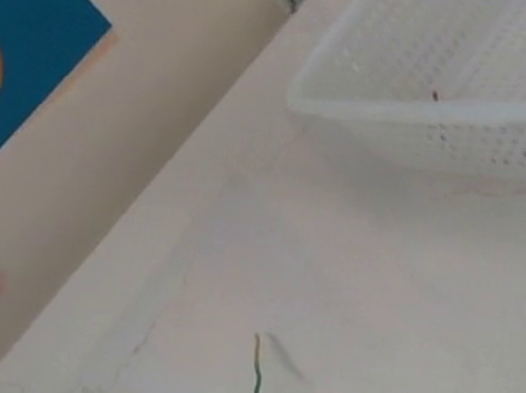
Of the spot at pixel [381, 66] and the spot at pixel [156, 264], the spot at pixel [156, 264] is lower.
